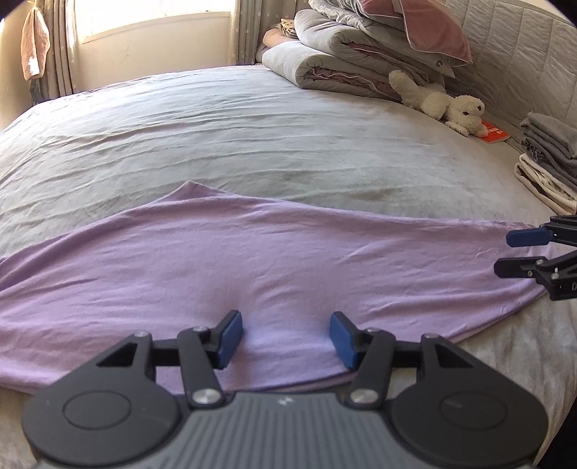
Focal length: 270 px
Query: does the camera sit more than 100 centimetres from the surface at (387, 44)
Result: no
Query: Is the gap between the camera and the surface at (97, 80) smaller than 70 centimetres?
Result: no
Query: Can you tell if the surface at (273, 340) is more than 8.3 centimetres away from the camera?
Result: yes
Query: Identify whichever of the surface at (345, 287) and the surface at (472, 235) lies farther from the camera.
Result: the surface at (472, 235)
Query: which of the surface at (120, 118) and the surface at (118, 255) does the camera see from farther away
Result: the surface at (120, 118)
